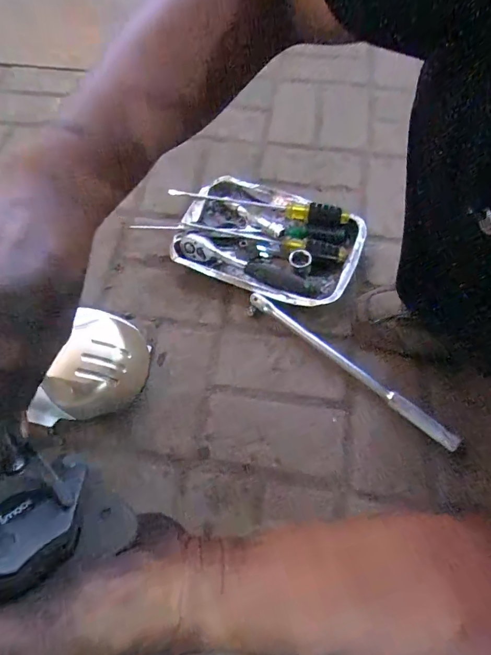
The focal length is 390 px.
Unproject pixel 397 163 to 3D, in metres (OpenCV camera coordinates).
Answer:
(0.296, -0.318, 0.764)

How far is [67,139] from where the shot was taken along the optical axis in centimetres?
21.7

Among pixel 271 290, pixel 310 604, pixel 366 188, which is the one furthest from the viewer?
pixel 366 188

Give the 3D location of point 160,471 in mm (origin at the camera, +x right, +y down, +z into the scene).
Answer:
(-115, 195, 533)

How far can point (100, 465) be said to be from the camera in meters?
0.53

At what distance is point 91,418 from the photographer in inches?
21.64

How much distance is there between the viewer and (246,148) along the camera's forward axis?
0.82 meters

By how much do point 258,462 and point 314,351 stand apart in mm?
182

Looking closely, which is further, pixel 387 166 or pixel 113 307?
pixel 387 166

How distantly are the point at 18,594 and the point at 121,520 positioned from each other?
5.4 centimetres

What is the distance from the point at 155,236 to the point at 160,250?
26 millimetres

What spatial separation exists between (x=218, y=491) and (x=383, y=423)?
0.25 metres

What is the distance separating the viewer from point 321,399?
57.9 centimetres

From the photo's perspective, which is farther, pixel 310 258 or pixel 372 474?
pixel 310 258

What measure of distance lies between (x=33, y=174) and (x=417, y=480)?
534mm

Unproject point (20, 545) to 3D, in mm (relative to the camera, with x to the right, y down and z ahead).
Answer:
(-101, 97, 176)

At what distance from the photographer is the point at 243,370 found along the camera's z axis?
0.60 m

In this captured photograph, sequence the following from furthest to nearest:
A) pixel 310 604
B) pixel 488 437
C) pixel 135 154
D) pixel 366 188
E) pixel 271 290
pixel 366 188, pixel 271 290, pixel 488 437, pixel 135 154, pixel 310 604

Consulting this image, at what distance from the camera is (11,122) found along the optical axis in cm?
83.2

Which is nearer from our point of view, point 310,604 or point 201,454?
point 310,604

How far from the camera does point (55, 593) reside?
0.17 m

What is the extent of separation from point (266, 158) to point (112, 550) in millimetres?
752

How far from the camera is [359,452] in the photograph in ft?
1.79
